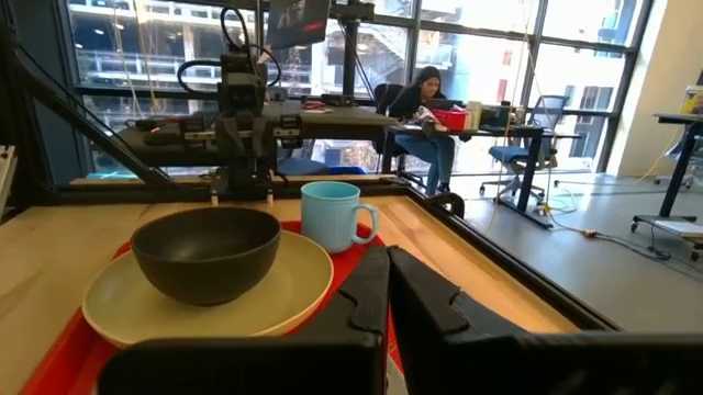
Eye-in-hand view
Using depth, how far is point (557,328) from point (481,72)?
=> roughly 413 centimetres
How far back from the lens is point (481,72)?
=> roughly 403 centimetres
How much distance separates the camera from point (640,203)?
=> roughly 404 centimetres
